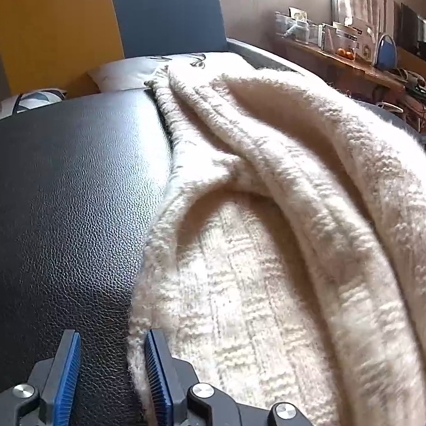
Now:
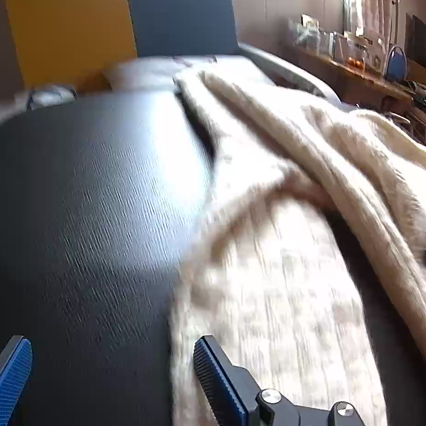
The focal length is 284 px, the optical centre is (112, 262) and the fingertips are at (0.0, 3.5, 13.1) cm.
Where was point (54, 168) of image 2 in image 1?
[34, 173]
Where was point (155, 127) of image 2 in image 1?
[138, 126]
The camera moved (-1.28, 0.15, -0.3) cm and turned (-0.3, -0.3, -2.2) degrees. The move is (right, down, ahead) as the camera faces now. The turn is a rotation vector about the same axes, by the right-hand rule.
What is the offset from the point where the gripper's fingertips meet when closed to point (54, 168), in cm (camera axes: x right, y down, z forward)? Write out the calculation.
Same point in image 1: (34, 173)
Lens distortion: too large to triangulate
Estimated depth: about 27.3 cm
Right of the camera: about -5.9 cm
Down from the camera: about -9.6 cm
Offset = (right, down, depth) - fingertips = (-5.9, -9.6, 27.3) - (0.0, 3.5, 13.1) = (-5.9, -13.1, 14.2) cm
Between the fingers? no
